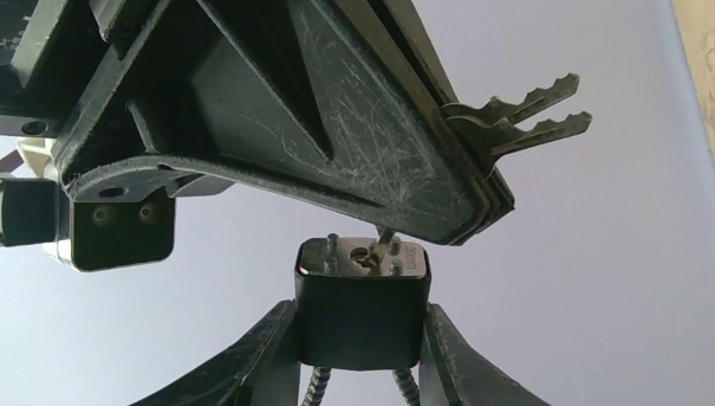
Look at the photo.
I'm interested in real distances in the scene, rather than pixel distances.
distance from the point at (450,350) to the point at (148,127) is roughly nine centimetres
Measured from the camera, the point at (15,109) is fourteen centimetres away.
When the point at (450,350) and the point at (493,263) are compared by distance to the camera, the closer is the point at (450,350).
